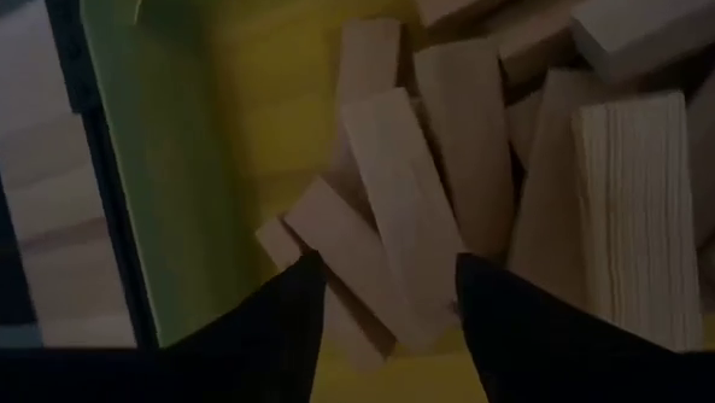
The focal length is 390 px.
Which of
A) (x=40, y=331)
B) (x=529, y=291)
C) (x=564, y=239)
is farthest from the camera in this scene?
(x=40, y=331)

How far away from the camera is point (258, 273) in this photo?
190 millimetres

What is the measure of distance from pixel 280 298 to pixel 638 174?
97 mm

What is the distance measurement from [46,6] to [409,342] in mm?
236

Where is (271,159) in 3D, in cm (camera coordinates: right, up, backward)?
(-4.1, 2.0, -18.7)

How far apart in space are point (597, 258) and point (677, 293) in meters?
0.02

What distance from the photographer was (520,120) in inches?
4.84

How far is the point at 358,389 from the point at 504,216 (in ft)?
0.38

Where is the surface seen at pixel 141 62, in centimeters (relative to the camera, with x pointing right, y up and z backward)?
(-8.6, 5.6, -15.6)

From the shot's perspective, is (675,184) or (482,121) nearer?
(675,184)

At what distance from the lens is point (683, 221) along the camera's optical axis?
0.10 metres

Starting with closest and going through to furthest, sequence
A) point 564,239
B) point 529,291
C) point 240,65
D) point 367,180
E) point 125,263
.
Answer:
point 529,291
point 564,239
point 367,180
point 240,65
point 125,263

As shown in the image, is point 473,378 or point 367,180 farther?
point 473,378

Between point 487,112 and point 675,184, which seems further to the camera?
point 487,112

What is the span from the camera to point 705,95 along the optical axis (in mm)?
97

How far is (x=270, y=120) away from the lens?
0.608 ft

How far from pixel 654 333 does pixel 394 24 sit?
0.13 metres

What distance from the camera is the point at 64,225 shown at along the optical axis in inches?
9.45

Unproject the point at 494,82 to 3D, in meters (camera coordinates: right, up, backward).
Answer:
(0.043, 0.037, -0.122)

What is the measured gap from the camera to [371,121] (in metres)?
0.14

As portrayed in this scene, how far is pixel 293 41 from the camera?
0.18 m

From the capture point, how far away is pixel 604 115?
105 millimetres

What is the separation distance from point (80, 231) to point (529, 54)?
0.26 metres
